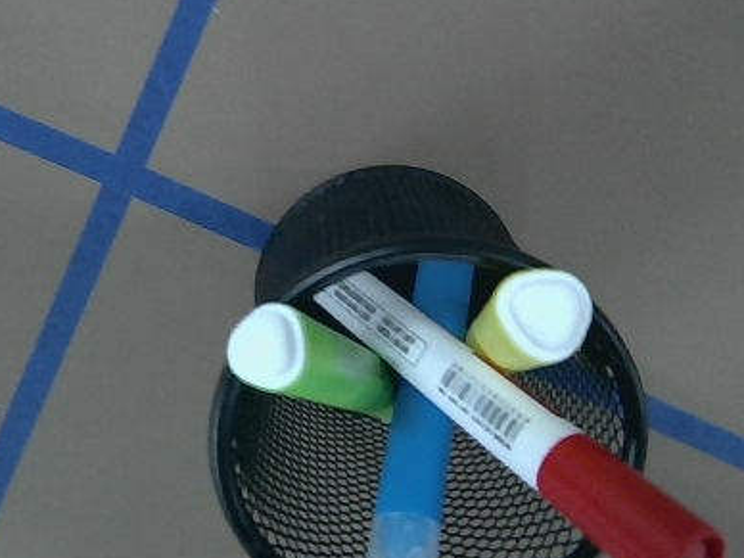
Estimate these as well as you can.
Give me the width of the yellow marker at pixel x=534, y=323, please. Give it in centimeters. approx. 1.8 cm
